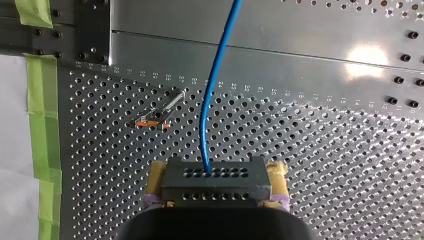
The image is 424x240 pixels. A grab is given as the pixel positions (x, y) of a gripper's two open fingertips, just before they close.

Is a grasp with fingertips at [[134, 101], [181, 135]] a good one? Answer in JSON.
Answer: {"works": true}

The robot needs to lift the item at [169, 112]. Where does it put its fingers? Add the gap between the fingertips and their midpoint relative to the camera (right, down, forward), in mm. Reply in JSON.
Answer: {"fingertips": [[156, 137], [158, 97]], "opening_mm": 46, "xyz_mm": [-62, -12, 331]}

